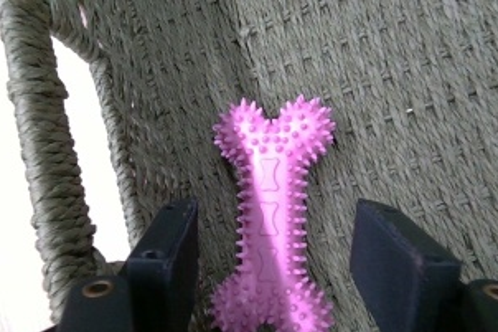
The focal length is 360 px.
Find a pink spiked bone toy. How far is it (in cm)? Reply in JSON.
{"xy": [271, 294], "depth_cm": 16.2}
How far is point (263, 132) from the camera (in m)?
0.17
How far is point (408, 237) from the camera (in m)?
0.08
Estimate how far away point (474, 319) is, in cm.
6.1
